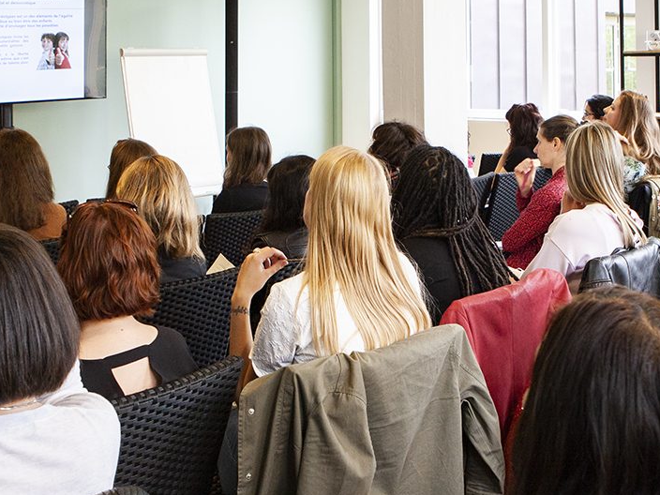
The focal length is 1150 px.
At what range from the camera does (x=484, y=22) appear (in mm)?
10488

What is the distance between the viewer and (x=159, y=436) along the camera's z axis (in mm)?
1834

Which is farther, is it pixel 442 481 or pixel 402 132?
pixel 402 132

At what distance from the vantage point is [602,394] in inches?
40.5

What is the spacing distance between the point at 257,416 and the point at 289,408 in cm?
6

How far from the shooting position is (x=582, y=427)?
3.38 ft

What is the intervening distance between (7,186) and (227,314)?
4.03ft

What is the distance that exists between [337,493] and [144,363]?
0.57 m

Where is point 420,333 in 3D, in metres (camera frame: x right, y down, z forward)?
(0.17, 0.16, 2.09)

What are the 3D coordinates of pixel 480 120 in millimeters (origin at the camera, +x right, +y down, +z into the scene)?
(1350, -1137, 10335)

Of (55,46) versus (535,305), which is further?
(55,46)

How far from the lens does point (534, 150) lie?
6401mm

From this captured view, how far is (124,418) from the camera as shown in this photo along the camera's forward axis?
1759 mm

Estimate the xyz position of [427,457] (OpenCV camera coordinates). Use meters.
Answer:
(0.18, 0.40, 2.15)

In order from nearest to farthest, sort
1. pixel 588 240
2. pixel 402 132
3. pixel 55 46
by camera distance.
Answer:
pixel 588 240
pixel 402 132
pixel 55 46

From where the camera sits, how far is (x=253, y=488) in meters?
1.98

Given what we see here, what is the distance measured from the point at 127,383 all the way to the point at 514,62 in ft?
27.3

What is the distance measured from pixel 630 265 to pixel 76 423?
1813 mm

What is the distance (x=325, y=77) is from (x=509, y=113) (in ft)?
16.2

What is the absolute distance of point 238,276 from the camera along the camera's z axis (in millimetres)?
2958

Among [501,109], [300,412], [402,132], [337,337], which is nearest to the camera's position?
[300,412]

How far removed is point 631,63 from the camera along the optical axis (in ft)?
28.9

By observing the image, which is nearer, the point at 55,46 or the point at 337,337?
the point at 337,337
